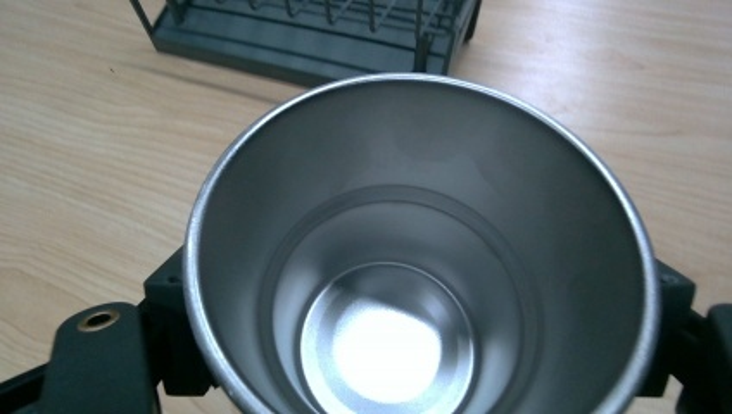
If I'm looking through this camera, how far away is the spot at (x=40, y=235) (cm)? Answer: 20 cm
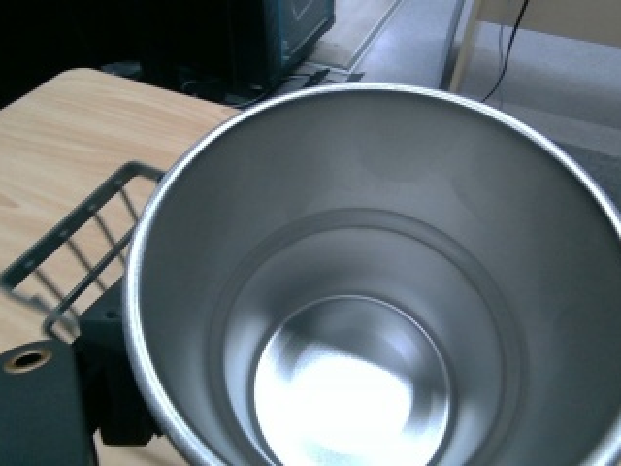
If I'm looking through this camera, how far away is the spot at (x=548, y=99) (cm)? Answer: 162 cm
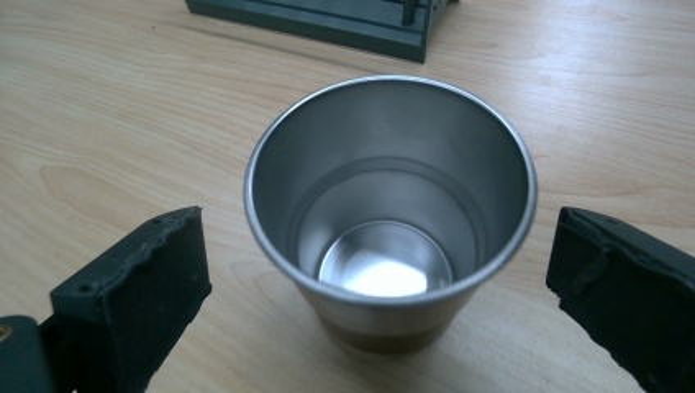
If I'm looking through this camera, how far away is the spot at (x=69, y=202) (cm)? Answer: 21 cm
